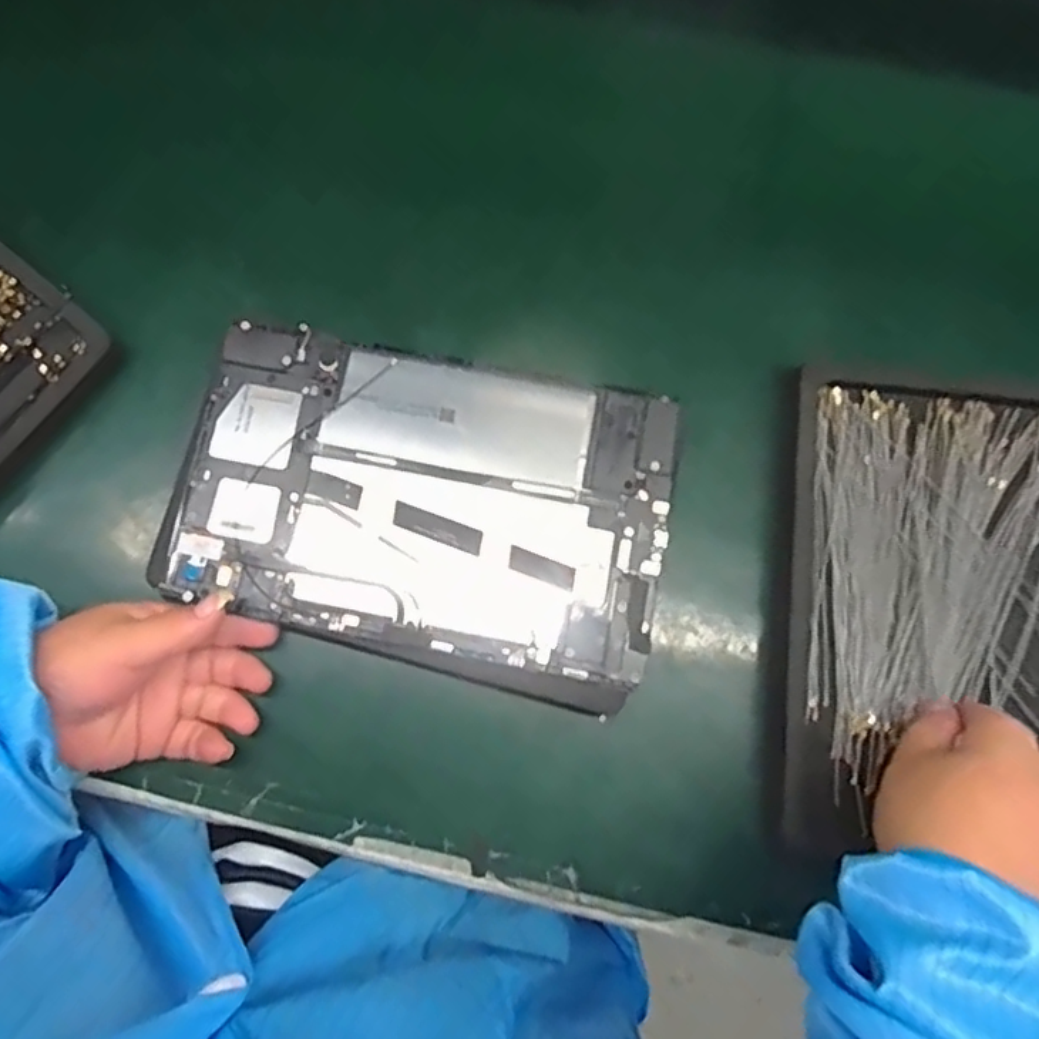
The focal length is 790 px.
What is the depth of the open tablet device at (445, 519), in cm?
40.0
